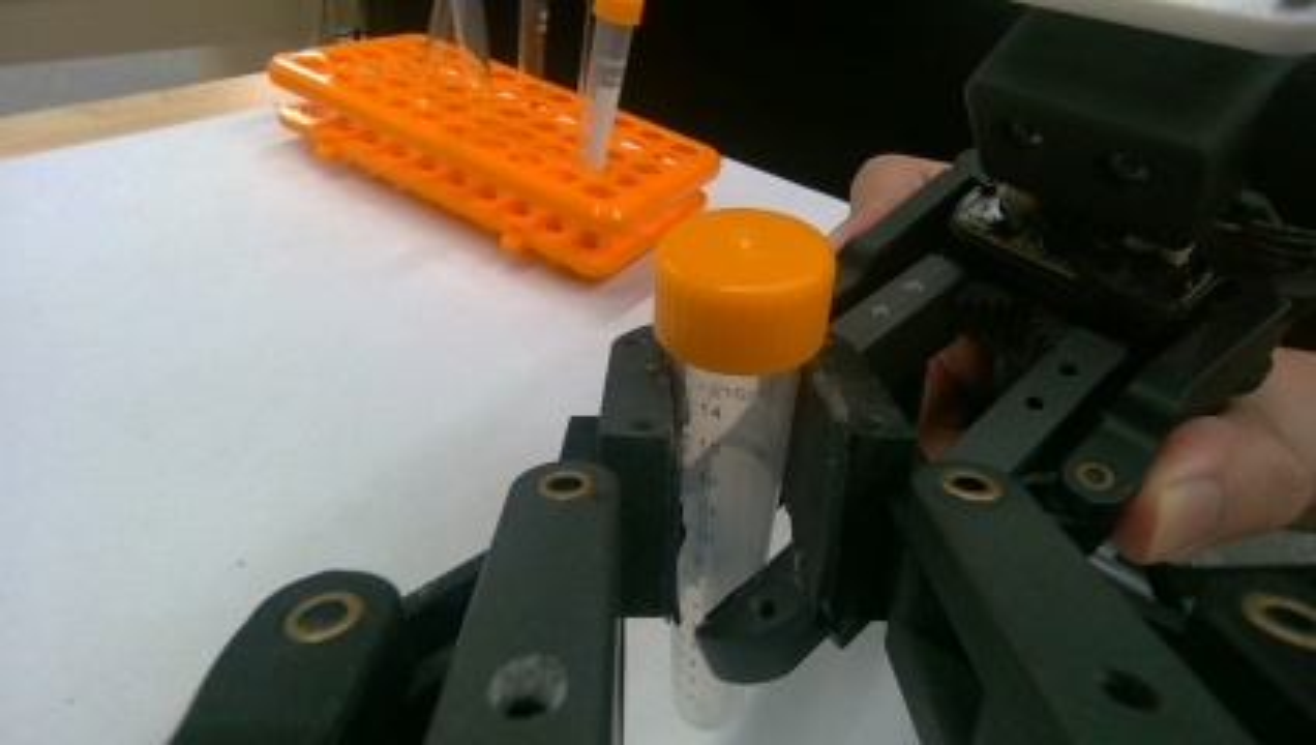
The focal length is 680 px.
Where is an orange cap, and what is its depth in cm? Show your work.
Location: (746, 262)
Edge pixels: (656, 291), (830, 291)
Size in pixels = 830 − 656 = 174 px
True size ≈ 2.2 cm
Depth = focal length × true size ÷ size in pixels = 680 × 2.2 ÷ 174 = 8.6 cm
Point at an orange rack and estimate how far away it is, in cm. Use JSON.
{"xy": [473, 147], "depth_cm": 33.9}
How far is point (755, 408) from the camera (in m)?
0.09
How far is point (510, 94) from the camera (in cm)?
41.2
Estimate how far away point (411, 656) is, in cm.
6.4
